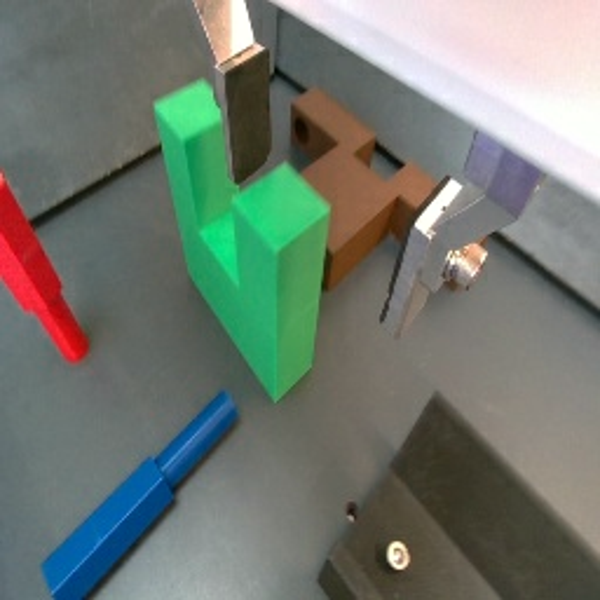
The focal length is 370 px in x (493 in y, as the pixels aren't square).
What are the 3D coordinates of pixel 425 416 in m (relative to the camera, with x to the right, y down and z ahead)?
(0.068, 0.044, 0.188)

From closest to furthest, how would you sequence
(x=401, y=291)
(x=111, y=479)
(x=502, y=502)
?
(x=401, y=291), (x=502, y=502), (x=111, y=479)

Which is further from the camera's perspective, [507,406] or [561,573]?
[507,406]

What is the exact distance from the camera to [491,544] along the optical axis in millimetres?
173

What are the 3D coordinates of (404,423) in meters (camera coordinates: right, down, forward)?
(0.066, 0.054, 0.218)

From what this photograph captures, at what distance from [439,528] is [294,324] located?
0.108 meters

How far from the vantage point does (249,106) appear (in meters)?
0.162

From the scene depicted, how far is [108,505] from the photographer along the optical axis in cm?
17.2

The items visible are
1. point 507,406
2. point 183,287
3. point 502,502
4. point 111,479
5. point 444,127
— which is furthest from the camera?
point 444,127

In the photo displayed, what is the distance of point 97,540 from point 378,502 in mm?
136

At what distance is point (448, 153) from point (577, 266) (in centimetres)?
11.3

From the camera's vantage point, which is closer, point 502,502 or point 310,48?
point 502,502

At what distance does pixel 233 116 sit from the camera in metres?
0.157

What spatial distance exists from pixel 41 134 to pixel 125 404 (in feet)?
0.577

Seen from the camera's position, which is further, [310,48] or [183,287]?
[310,48]

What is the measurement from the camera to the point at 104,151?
0.299m

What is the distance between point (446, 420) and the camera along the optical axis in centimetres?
18.3

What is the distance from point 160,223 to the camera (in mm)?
287

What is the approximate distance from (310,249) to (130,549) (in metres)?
0.143

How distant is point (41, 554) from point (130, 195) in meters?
0.200

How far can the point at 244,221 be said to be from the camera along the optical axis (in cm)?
15.3

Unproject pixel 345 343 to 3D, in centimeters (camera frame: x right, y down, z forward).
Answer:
(3.5, 2.0, 24.3)

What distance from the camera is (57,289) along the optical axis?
0.196 m
